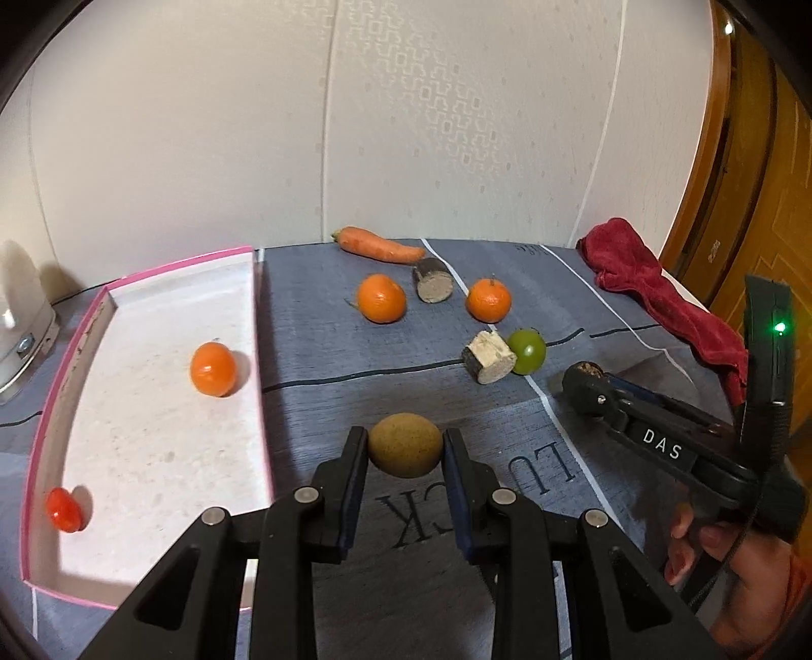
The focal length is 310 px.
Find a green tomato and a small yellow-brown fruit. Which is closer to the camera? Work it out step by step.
Green tomato: pixel (526, 342), depth ≈ 21.3 cm
Small yellow-brown fruit: pixel (404, 443), depth ≈ 10.7 cm
Depths: 10.7 < 21.3
Closer to the camera: small yellow-brown fruit
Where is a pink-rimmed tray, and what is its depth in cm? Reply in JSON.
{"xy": [147, 452], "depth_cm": 14.1}
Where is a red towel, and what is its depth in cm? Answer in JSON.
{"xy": [613, 248], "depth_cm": 38.1}
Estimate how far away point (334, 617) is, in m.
0.102
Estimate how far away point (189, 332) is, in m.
0.220
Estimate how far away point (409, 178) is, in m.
0.321
